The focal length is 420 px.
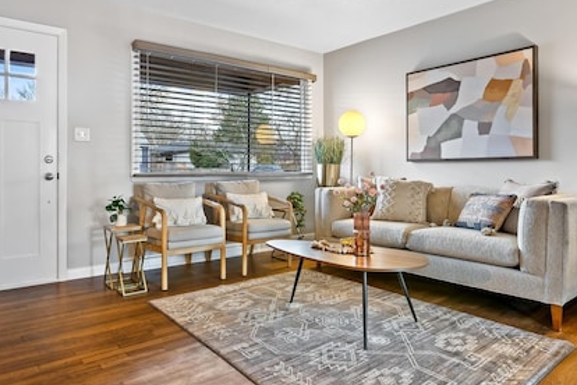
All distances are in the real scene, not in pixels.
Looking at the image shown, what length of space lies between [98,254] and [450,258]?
2968 millimetres

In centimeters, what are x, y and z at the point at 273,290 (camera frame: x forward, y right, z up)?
(324, -12, -76)

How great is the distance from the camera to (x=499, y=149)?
3621 mm

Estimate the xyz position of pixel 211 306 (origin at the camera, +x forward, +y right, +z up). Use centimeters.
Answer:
(288, -54, -78)

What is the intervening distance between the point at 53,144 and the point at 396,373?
314 cm

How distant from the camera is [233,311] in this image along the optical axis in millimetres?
2762

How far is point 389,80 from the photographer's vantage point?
14.9 ft

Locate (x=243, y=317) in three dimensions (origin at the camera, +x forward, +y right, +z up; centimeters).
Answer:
(266, -29, -79)

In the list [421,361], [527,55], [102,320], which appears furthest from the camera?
[527,55]

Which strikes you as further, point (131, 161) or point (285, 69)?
point (285, 69)

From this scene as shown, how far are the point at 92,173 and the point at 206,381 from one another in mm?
2467

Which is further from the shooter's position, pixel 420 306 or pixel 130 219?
pixel 130 219

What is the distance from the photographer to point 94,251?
3.71 meters

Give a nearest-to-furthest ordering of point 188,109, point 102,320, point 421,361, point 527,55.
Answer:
point 421,361, point 102,320, point 527,55, point 188,109

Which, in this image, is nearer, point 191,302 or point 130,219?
point 191,302

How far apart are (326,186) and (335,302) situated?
1992 mm

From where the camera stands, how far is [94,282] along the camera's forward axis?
11.5 ft

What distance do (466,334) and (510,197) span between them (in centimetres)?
127

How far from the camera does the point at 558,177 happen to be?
3309mm

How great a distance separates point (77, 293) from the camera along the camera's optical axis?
319cm

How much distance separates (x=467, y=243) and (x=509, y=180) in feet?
3.30

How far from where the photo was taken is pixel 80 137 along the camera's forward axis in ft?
11.8

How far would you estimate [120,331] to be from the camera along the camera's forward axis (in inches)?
97.0
